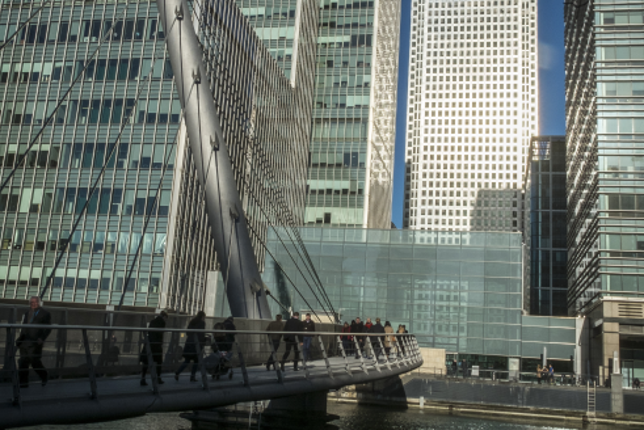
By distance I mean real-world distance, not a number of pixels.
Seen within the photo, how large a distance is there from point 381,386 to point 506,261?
721 inches

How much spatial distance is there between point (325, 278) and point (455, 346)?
1104cm

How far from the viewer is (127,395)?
38.6ft

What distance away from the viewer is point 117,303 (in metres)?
58.0

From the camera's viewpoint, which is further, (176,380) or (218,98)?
(218,98)

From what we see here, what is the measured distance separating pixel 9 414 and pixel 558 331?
51.2 meters

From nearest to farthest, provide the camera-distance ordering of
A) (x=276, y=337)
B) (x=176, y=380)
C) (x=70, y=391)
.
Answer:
(x=70, y=391)
(x=176, y=380)
(x=276, y=337)

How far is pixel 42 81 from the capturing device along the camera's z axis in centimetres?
6367

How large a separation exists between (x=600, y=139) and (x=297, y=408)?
41932 millimetres

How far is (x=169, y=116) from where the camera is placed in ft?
200

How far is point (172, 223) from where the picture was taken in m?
59.0

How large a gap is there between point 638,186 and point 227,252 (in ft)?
145

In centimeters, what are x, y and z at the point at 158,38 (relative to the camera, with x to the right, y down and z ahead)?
(-1335, -1436, 6210)

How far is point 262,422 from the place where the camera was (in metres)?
27.0

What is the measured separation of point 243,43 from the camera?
7026cm

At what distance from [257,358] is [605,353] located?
1641 inches

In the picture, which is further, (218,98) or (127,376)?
(218,98)

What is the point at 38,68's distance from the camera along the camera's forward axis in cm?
6387

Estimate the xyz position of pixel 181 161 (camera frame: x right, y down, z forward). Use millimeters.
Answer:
(-10819, -4103, 59207)

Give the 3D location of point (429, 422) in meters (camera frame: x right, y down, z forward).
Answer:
(4.75, 9.16, 34.40)

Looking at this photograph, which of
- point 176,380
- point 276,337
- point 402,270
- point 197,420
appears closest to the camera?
point 176,380

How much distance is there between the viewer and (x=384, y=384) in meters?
42.2

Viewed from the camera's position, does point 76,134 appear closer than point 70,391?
No
